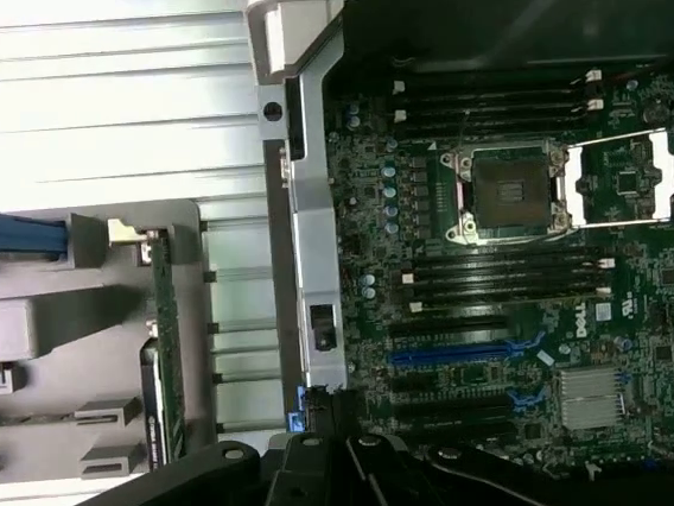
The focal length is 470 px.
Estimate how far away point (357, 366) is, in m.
0.35
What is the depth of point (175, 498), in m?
0.09
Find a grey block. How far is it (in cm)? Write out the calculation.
Pixel: (103, 460)
Edges: (111, 447), (113, 477)
Span in pixels = √((113 − 111)² + (477 − 447)²) = 30 px
Real span ≈ 2.1 cm
Depth = focal length × real span ÷ span in pixels = 470 × 2.1 ÷ 30 = 32.9 cm
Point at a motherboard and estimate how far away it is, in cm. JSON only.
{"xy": [512, 227], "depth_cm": 34.7}
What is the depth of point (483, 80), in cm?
34.4
